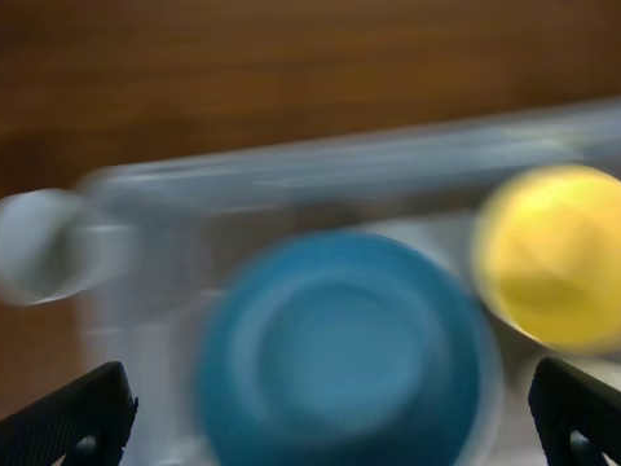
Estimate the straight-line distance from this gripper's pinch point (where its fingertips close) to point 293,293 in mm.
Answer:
234

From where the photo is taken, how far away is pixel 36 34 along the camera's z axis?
0.383m

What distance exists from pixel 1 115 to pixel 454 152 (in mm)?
397

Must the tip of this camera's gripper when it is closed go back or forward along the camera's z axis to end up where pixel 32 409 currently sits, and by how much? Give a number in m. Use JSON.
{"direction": "back", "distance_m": 0.022}

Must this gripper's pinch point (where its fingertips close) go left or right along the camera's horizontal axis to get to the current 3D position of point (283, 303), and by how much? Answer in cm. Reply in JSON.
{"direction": "left", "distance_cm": 2.5}

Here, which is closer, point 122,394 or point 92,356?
point 122,394

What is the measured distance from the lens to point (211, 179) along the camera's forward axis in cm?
27.9

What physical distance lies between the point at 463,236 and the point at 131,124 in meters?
0.301

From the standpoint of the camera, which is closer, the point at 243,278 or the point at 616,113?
the point at 243,278

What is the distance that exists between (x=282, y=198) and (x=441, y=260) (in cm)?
14.3

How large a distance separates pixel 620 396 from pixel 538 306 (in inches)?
10.29

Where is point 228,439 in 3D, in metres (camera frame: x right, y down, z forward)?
(-0.059, 0.149, 0.306)

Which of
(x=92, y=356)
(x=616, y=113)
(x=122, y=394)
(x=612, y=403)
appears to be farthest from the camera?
(x=92, y=356)

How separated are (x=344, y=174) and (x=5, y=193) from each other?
301 millimetres

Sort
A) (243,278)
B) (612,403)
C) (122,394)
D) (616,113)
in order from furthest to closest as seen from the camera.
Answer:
1. (616,113)
2. (243,278)
3. (122,394)
4. (612,403)

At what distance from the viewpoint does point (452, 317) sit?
287mm

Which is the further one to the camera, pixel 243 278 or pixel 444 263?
pixel 444 263

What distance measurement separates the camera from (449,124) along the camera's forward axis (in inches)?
13.60

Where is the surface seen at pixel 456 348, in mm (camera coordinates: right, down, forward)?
(104, 82, 292)

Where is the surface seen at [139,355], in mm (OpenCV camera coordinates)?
(-140, 100, 351)

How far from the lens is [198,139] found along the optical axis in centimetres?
36.7

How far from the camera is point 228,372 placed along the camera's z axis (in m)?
0.322

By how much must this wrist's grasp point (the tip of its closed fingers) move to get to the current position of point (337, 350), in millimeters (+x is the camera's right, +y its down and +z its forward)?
(16, 58, 234)

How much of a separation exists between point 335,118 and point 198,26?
0.144 metres

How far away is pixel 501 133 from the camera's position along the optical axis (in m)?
0.341

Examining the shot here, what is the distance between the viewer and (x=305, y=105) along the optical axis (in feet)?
1.173

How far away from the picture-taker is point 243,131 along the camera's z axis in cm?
36.3
